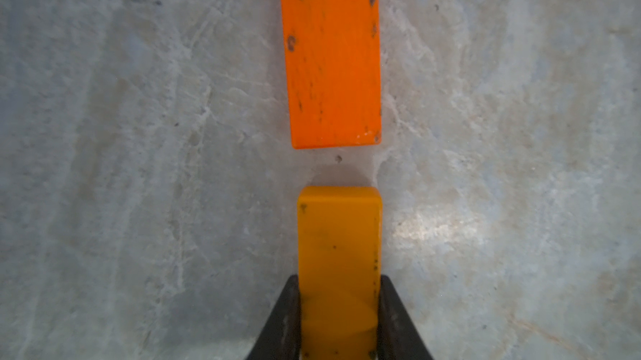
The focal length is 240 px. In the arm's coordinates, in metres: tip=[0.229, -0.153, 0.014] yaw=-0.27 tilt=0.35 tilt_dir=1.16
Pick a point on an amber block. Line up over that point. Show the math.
Amber block: pixel (339, 228)
Going straight down, the gripper lands at: (340, 285)
Gap right in the picture ≈ 0.000 m
Gap up in the picture ≈ 0.028 m
Picture right, in the arm's axes = (cos(yaw), sin(yaw)) = (cos(-0.27), sin(-0.27)) = (0.964, -0.267)
Picture up, in the arm's axes = (-sin(yaw), cos(yaw)) = (0.267, 0.964)
Move = gap right × picture right + gap up × picture up = 0.000 × (0.964, -0.267) + 0.028 × (0.267, 0.964) = (0.007, 0.027) m
Target = tip + move = (0.229, -0.153) + (0.007, 0.027) = (0.236, -0.126) m
Length of the move = √(0.007² + 0.027²) = 0.028 m
Lined up already (within 0.02 m)? 0.028 ≥ 0.02, so no
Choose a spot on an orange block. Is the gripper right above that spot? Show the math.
Orange block: pixel (332, 41)
Going straight down, the gripper lands at: (340, 285)
Gap right in the picture ≈ -0.002 m
Gap up in the picture ≈ 0.083 m
Picture right, in the arm's axes = (cos(yaw), sin(yaw)) = (cos(-0.27), sin(-0.27)) = (0.964, -0.267)
Picture up, in the arm's axes = (-sin(yaw), cos(yaw)) = (0.267, 0.964)
Move = gap right × picture right + gap up × picture up = -0.002 × (0.964, -0.267) + 0.083 × (0.267, 0.964) = (0.020, 0.081) m
Target = tip + move = (0.229, -0.153) + (0.020, 0.081) = (0.249, -0.072) m
Length of the move = √(0.020² + 0.081²) = 0.083 m
Lined up (within 0.02 m)? 0.083 ≥ 0.02, so no
